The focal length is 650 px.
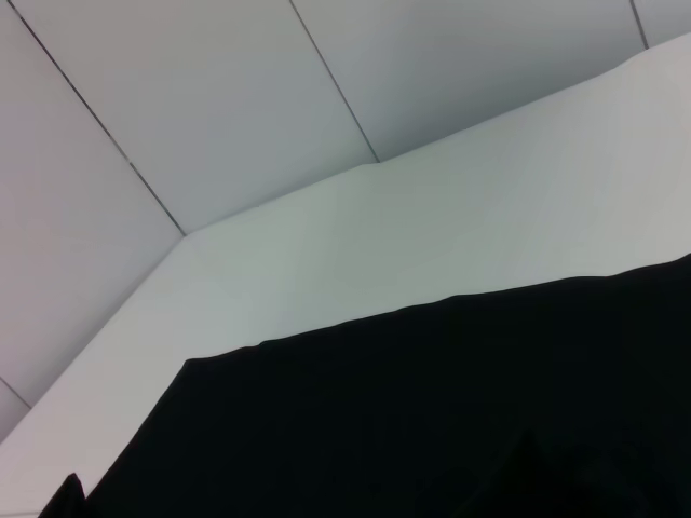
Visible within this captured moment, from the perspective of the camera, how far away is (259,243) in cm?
93.6

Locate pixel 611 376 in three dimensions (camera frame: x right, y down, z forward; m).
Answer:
(0.158, 0.070, 0.401)

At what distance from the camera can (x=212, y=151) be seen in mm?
1024

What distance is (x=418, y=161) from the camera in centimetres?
87.3

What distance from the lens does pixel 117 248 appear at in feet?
3.443

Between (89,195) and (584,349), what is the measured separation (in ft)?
2.708

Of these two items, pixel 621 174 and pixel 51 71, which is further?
pixel 51 71

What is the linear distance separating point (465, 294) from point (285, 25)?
501 millimetres

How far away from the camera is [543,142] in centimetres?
72.2

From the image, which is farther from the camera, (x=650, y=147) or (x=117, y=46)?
(x=117, y=46)

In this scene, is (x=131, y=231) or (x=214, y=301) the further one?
(x=131, y=231)

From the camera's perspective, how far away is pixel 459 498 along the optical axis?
0.385 meters

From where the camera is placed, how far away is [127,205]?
1.069 m

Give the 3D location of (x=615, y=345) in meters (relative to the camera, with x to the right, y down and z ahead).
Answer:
(0.168, 0.054, 0.419)

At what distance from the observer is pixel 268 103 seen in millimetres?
949

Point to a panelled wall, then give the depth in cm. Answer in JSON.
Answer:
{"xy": [217, 97], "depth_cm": 96.5}

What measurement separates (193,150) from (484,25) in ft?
1.577

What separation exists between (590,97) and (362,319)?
1.260 feet
